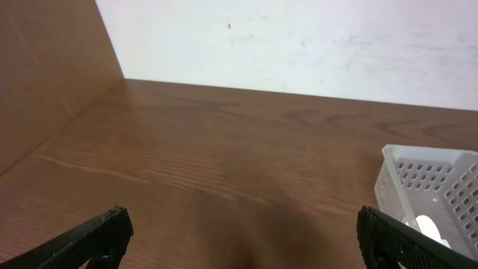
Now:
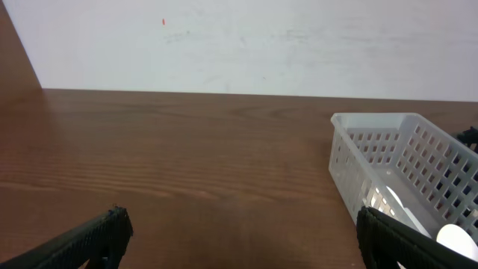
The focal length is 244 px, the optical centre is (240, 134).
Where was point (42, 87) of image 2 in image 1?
[125, 77]
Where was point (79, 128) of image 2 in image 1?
[158, 124]
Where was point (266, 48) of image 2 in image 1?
[326, 52]
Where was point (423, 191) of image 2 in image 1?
[467, 227]
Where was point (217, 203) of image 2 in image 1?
[272, 210]
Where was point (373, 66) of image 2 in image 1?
[443, 75]
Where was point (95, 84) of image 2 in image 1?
[166, 76]
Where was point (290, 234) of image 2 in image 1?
[331, 247]
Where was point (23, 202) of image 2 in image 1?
[128, 190]
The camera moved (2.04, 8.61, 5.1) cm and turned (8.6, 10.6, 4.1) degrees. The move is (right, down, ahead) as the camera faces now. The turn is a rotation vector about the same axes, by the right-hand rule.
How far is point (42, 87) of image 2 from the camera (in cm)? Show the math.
Same point in image 1: (125, 77)
Lens distortion: small
Without the rotation = (125, 77) rotated by (-8.6, -10.6, -4.1) degrees = (64, 121)
Disparity in y = 121 - 87 = 34 px
Pixels from centre = 121 - 134 = -13 px
Depth = (focal length * move down - pixels from centre * move ahead) / disparity = (244 * 8.61 - (-13) * 5.1) / 34 = (2100.84 - (-66.3)) / 34 = 2167.14 / 34 = 63.7 cm
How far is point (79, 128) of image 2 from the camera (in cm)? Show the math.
Same point in image 1: (158, 124)
Lens distortion: small
Without the rotation = (158, 124) rotated by (-8.6, -10.6, -4.1) degrees = (104, 170)
Disparity in y = 170 - 128 = 42 px
Pixels from centre = 170 - 134 = 36 px
Depth = (focal length * move down - pixels from centre * move ahead) / disparity = (244 * 8.61 - 36 * 5.1) / 42 = (2100.84 - 183.6) / 42 = 1917.24 / 42 = 45.6 cm
